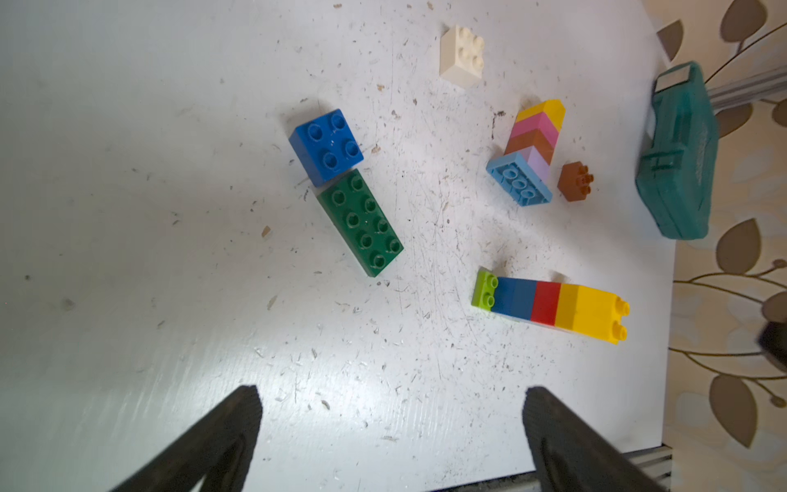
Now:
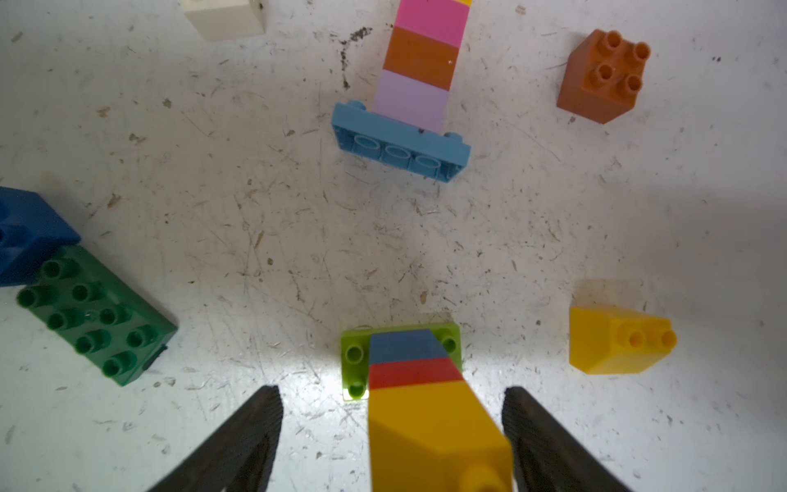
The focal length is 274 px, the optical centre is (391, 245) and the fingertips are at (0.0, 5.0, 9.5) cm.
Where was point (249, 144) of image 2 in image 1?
[449, 147]
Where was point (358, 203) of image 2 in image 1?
[488, 203]
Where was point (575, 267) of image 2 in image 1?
[553, 265]
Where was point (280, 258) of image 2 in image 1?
[453, 221]
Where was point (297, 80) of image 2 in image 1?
[474, 123]
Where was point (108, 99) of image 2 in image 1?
[384, 80]
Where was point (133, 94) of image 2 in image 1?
[398, 85]
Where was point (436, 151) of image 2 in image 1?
[541, 190]
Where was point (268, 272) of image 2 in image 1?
[446, 227]
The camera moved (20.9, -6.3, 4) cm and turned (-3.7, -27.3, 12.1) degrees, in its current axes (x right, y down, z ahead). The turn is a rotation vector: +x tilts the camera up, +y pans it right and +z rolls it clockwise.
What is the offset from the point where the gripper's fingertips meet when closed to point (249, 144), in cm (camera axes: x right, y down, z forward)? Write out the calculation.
In image 1: (449, 147)
Lens distortion: small
With the camera's turn undone = (449, 147) rotated by (3.7, 27.3, -12.1) degrees = (585, 71)
Parallax in x = 585 - 249 = 336 px
Pixels from centre = 585 - 391 = 194 px
Depth = (focal length × move right - pixels from centre × move ahead) / parallax = (274 × 20.9 - 194 × 4) / 336 = (5726.6 - 776) / 336 = 4950.6 / 336 = 14.7 cm
Right of the camera ≈ -7.7 cm
Down from the camera ≈ -5.1 cm
Offset = (right, down, depth) - fingertips = (-7.7, -5.1, 14.7) - (0.0, 5.0, 9.5) = (-7.7, -10.1, 5.2) cm
Between the fingers? no
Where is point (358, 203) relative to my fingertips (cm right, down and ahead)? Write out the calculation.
In image 1: (488, 203)
Lens distortion: small
With the camera's turn undone = (488, 203) rotated by (3.7, 27.3, -12.1) degrees = (665, 121)
Parallax in x = 665 - 358 = 307 px
Pixels from centre = 665 - 391 = 274 px
Depth = (focal length × move right - pixels from centre × move ahead) / parallax = (274 × 20.9 - 274 × 4) / 307 = (5726.6 - 1096) / 307 = 4630.6 / 307 = 15.1 cm
Right of the camera = (x - centre x) × depth / focal length = (358 - 391) × 15.1 / 274 = -1.8 cm
Down from the camera = (y - centre y) × depth / focal length = (203 - 245) × 15.1 / 274 = -2.3 cm
Offset = (right, down, depth) - fingertips = (-1.8, -2.3, 15.1) - (0.0, 5.0, 9.5) = (-1.8, -7.3, 5.6) cm
Between the fingers? no
